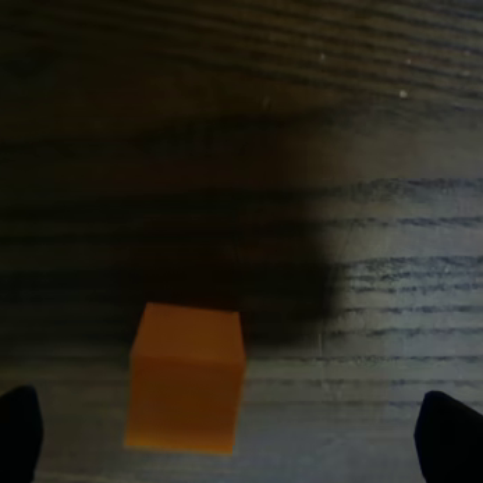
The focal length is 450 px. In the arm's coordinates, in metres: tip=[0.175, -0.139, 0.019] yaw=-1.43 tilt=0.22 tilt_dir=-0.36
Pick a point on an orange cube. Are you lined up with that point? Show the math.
Orange cube: at (187, 379)
Spot straight below the gripper: (223, 408)
Error right in the picture ≈ -0.007 m
Error up in the picture ≈ 0.007 m
Picture right, in the arm's axes = (cos(yaw), sin(yaw)) = (cos(-1.43), sin(-1.43)) = (0.140, -0.990)
Picture up, in the arm's axes = (-sin(yaw), cos(yaw)) = (0.990, 0.140)
Move = error right × picture right + error up × picture up = -0.007 × (0.140, -0.990) + 0.007 × (0.990, 0.140) = (0.006, 0.008) m
Goal = tip + move = (0.175, -0.139) + (0.006, 0.008) = (0.181, -0.131) m
Length of the move = √(0.006² + 0.008²) = 0.010 m
Lined up (within 0.02 m)? 0.010 < 0.02, so yes
